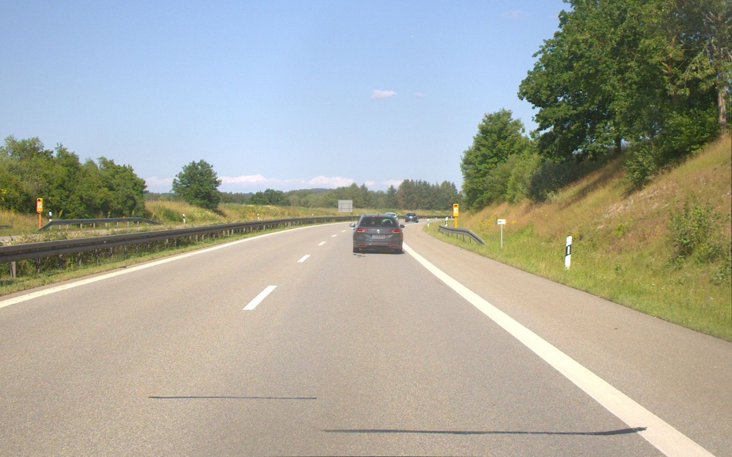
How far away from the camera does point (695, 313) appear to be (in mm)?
18961

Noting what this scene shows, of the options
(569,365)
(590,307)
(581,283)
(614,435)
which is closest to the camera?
(614,435)

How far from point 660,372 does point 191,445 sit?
18.9 ft

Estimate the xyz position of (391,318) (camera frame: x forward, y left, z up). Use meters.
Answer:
(17.91, -0.39, -1.30)

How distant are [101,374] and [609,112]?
2602 inches

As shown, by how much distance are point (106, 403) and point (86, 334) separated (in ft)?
16.4

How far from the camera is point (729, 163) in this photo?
46760 millimetres

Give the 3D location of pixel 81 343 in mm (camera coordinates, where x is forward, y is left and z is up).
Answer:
(13917, 3011, -1267)

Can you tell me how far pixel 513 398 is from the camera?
10607 millimetres

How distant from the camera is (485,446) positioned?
8.33 meters

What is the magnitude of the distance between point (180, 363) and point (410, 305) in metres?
8.11

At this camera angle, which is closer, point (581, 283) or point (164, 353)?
point (164, 353)

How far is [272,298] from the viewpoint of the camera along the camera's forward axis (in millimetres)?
21129

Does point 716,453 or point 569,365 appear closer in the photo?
point 716,453

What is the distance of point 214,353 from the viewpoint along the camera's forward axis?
13366 mm

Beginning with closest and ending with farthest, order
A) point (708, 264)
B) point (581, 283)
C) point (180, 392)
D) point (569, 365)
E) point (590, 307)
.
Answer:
1. point (180, 392)
2. point (569, 365)
3. point (590, 307)
4. point (581, 283)
5. point (708, 264)

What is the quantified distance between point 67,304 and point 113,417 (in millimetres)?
10075

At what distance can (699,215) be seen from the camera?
37252 millimetres

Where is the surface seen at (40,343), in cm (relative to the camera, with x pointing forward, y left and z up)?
(1389, 343, -127)

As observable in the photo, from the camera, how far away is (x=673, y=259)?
36.1m

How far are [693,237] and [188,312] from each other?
19562 mm

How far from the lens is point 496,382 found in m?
11.5

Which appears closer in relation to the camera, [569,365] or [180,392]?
[180,392]
